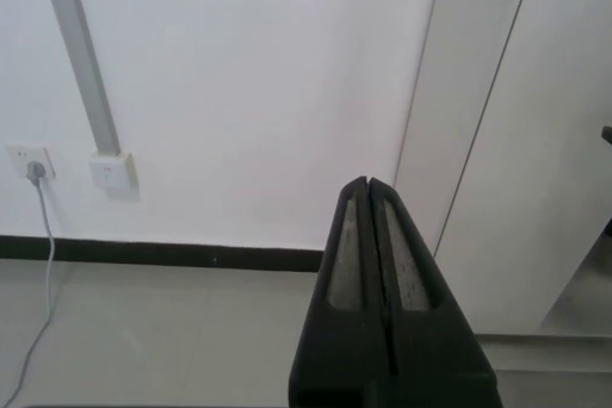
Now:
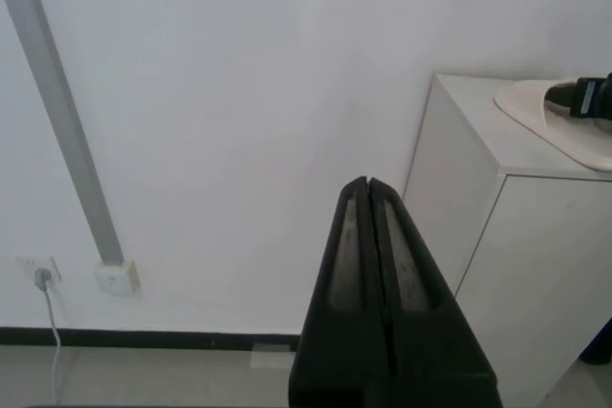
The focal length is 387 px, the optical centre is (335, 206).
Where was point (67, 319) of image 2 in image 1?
[63, 227]
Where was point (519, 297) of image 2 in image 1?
[549, 117]
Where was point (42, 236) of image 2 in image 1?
[35, 121]
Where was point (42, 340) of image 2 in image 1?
[36, 253]
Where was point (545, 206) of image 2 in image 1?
out of view
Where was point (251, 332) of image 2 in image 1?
[255, 246]
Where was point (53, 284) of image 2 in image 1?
[47, 183]
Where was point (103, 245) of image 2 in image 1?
[99, 129]
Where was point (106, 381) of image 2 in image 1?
[102, 294]
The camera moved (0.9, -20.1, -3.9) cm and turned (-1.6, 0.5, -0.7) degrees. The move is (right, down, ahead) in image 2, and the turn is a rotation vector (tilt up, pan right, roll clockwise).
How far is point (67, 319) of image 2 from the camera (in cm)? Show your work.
Same point in image 1: (63, 227)
Lens distortion: small
With the camera's turn undone = (63, 227) rotated by (1.6, -0.5, 0.7) degrees = (58, 213)
Disparity in y = 213 − 319 = -106 px
Pixels from centre = 213 − 206 = 7 px
Depth = (focal length × move down − pixels from centre × move ahead) / disparity = (387 × (-20.1) − 7 × (-3.9)) / (-106) = (-7778.7 − (-27.3)) / (-106) = -7751.4 / (-106) = 73.1 cm
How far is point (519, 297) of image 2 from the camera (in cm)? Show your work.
Same point in image 1: (549, 117)
Lens distortion: small
With the camera's turn undone = (549, 117) rotated by (1.6, -0.5, 0.7) degrees = (547, 109)
Disparity in y = 109 − 297 = -188 px
Pixels from centre = 109 − 206 = -97 px
Depth = (focal length × move down − pixels from centre × move ahead) / disparity = (387 × (-20.1) − (-97) × (-3.9)) / (-188) = (-7778.7 − 378.3) / (-188) = -8157 / (-188) = 43.4 cm
